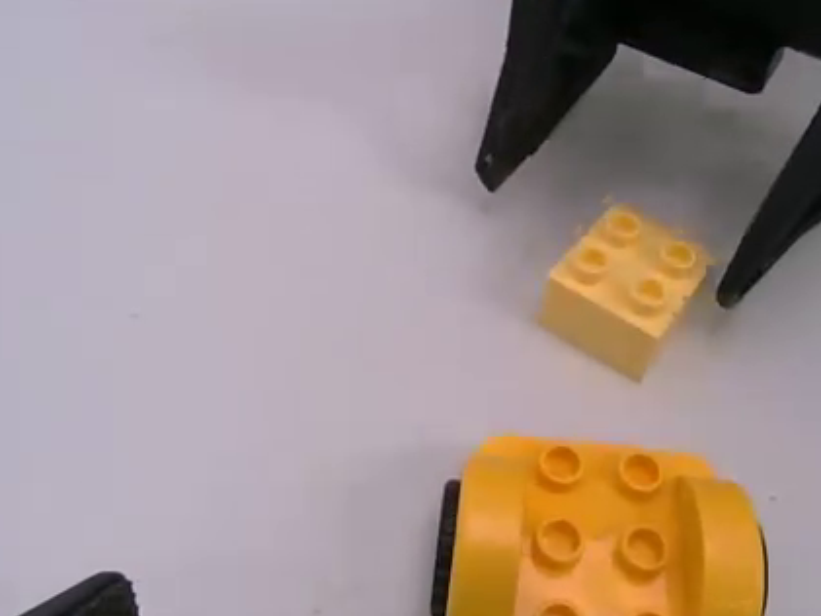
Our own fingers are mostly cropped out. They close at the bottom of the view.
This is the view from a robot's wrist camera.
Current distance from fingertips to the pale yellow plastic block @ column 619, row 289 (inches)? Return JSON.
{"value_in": 4.2}

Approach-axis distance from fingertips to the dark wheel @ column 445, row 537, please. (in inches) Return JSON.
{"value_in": 1.6}

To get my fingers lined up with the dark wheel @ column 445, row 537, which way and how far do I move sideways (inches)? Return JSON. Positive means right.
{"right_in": -0.4}

